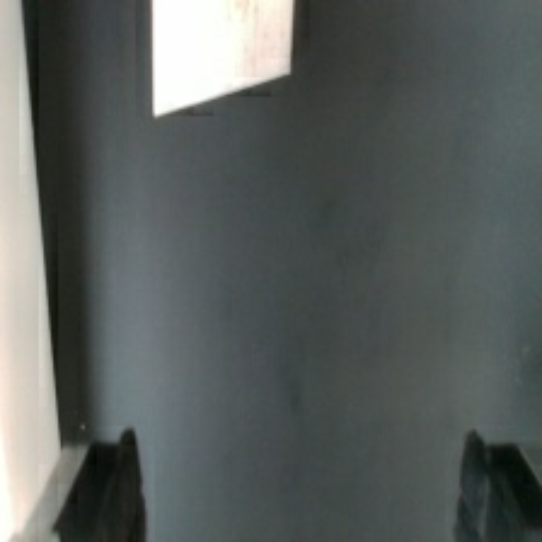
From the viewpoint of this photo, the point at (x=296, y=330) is 5.6 inches away.
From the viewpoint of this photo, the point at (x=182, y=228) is 5.4 inches away.
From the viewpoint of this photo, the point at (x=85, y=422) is 5.9 inches away.
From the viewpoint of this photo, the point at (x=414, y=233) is 5.4 inches away.
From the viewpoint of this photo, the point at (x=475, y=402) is 5.8 inches away.
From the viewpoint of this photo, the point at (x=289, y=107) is 5.2 inches away.
